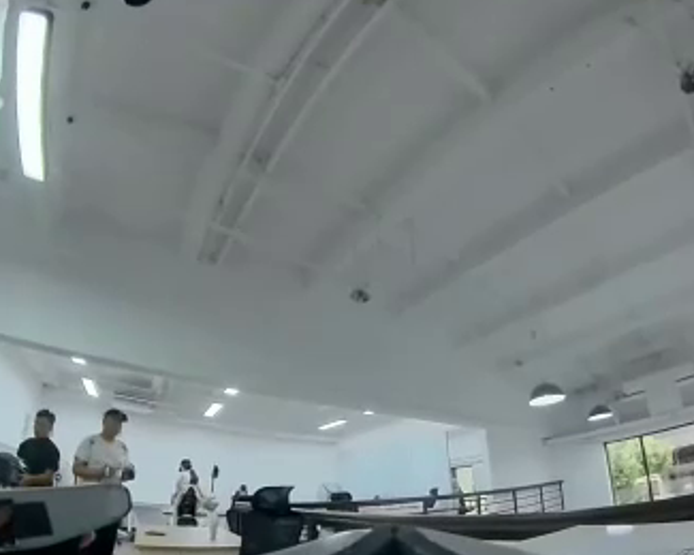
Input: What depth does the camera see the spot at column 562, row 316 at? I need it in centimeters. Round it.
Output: 451 centimeters
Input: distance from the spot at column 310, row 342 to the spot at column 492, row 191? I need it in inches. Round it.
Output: 111 inches
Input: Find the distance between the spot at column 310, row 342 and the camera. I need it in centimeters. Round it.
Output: 420 centimeters
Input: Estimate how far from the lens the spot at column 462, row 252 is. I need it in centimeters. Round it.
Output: 392 centimeters
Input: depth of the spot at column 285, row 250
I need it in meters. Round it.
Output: 3.88 meters
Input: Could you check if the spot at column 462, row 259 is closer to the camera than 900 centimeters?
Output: yes
